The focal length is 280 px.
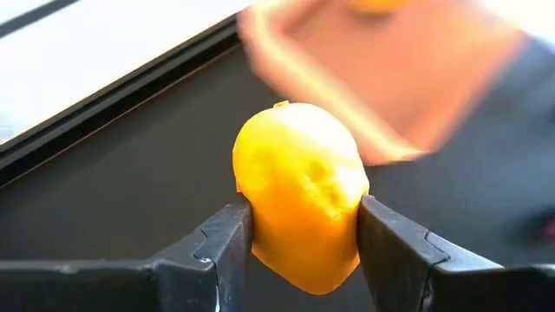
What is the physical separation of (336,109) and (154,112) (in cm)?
18.0

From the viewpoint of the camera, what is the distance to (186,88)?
293 millimetres

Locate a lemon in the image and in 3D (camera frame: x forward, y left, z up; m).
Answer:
[303, 195], at (0.089, -0.007, -0.012)

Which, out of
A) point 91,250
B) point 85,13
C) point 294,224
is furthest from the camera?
point 85,13

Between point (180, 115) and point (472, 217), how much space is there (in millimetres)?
297

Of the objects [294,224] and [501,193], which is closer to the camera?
[294,224]

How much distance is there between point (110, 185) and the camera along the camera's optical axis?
26.0 cm

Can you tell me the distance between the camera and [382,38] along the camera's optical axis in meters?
0.315

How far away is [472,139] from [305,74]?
183 millimetres

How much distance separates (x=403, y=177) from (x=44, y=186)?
33.6 cm

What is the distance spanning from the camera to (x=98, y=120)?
27.5cm

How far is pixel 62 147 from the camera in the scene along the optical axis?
0.267 metres

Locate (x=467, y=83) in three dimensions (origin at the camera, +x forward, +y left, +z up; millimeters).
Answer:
(303, -205, 82)

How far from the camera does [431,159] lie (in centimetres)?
27.5

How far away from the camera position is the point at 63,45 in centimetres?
31.1

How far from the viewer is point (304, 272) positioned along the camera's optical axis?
9.7 centimetres

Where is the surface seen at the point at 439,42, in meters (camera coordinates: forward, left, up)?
(0.318, -0.182, 0.132)

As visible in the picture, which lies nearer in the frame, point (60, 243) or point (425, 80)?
point (60, 243)
